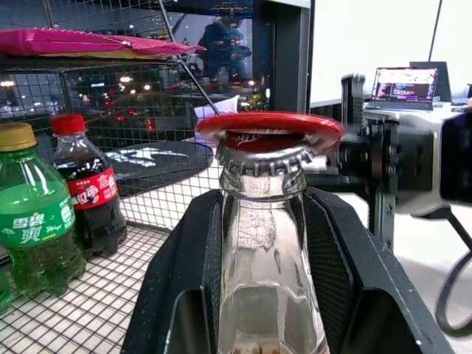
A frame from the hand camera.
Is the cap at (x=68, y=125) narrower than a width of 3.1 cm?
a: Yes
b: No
a
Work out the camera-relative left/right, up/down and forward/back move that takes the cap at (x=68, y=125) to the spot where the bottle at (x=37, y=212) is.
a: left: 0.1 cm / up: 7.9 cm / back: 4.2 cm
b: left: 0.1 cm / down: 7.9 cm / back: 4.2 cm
b
